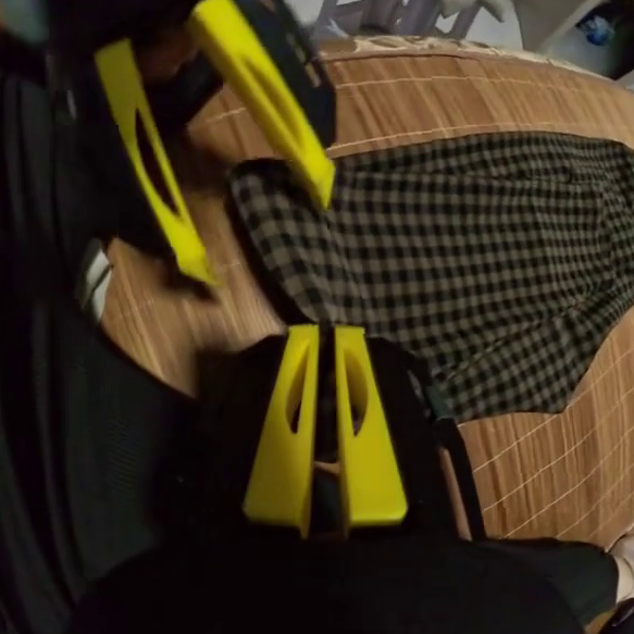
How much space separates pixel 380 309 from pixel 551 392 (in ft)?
0.81

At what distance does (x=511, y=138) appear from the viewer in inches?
12.28

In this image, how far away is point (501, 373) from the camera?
29.1 cm

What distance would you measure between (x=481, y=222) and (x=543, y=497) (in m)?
0.39

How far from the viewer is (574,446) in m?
0.32

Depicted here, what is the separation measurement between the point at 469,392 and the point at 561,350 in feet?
0.49

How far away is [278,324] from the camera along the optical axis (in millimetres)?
295

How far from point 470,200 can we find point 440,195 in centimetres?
3.8

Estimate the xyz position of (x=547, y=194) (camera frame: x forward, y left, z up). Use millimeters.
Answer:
(312, -298, 167)

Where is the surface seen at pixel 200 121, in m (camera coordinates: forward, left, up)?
(0.296, 0.133, 0.225)

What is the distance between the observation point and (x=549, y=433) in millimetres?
318

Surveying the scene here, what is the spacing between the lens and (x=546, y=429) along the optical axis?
318mm

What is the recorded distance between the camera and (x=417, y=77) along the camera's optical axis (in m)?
0.33

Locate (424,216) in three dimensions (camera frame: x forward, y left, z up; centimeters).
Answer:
(29.2, -10.9, 10.4)

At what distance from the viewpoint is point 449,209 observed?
297mm

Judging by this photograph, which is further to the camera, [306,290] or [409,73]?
[409,73]

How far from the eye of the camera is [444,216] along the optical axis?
296 millimetres

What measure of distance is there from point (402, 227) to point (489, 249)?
109 millimetres

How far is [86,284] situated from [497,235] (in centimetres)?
45.6
